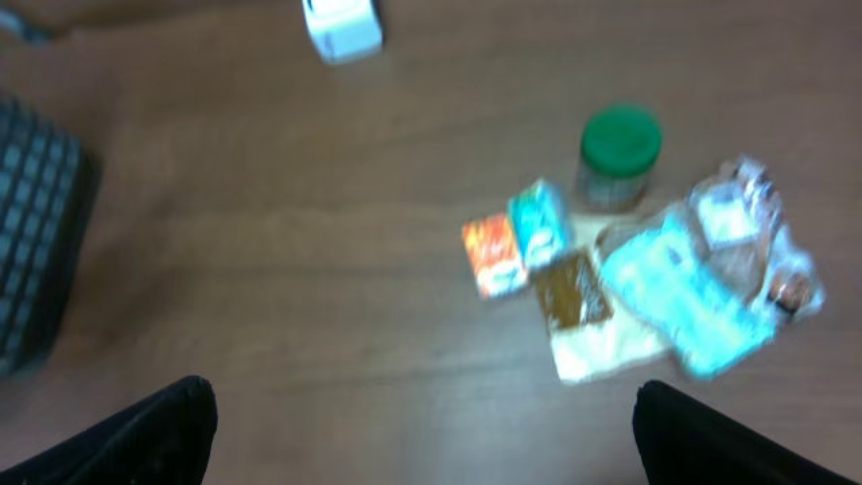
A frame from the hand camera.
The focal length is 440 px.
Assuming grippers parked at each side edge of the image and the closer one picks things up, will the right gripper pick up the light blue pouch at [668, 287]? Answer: Yes
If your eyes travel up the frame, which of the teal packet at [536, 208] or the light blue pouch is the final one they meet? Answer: The teal packet
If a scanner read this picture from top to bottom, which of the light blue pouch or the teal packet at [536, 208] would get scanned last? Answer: The light blue pouch
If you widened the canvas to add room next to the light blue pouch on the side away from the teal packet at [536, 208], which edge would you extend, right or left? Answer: Right
